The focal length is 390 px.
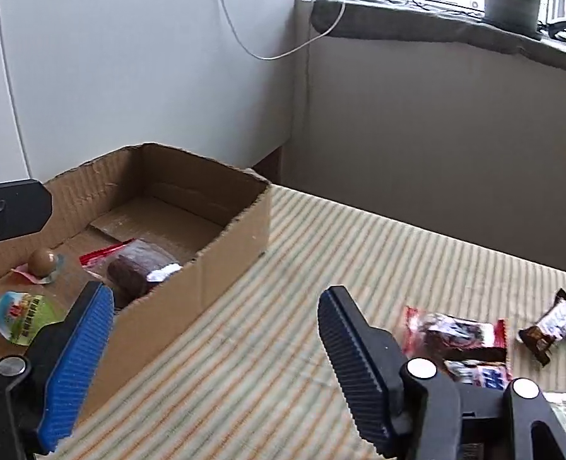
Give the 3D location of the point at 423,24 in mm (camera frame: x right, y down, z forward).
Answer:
(277, -367, 619)

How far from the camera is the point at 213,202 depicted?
1.163ft

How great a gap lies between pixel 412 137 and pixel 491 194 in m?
0.202

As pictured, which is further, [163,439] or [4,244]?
[4,244]

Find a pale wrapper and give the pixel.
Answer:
[43, 264]

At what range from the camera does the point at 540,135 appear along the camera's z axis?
609 millimetres

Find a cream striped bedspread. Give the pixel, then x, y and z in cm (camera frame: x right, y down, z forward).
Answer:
(248,423), at (-1.6, 11.5, 20.9)

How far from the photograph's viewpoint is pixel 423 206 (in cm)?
79.9

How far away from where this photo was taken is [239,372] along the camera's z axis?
23.9cm

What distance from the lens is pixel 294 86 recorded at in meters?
0.806

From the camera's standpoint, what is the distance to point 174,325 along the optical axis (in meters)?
0.246

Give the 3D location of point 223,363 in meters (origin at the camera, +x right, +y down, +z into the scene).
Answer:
(-0.036, 0.089, 0.244)

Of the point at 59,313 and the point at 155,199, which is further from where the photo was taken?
the point at 155,199

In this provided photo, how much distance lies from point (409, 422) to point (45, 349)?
3.22 inches

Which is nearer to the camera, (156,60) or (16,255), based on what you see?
(16,255)

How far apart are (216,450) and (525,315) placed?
0.269 m

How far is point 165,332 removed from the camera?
0.237 m

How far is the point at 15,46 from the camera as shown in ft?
0.843

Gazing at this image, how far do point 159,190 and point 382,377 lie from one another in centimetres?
34.8
